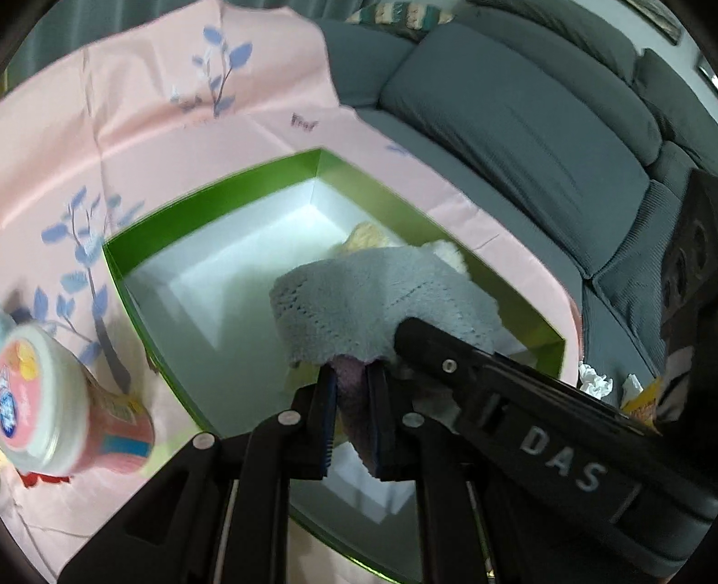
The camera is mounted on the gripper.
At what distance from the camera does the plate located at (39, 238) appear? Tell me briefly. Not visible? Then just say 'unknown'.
unknown

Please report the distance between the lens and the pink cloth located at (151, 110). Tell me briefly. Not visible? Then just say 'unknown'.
Close to 28.2 cm.

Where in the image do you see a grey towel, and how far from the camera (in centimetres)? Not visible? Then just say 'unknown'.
(384, 307), 11.1 cm

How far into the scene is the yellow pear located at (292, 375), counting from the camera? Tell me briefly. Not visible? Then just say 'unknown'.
unknown

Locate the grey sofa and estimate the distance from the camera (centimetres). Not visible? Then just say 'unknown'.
(516, 110), 44.4 cm

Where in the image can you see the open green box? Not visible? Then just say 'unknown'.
(209, 201)

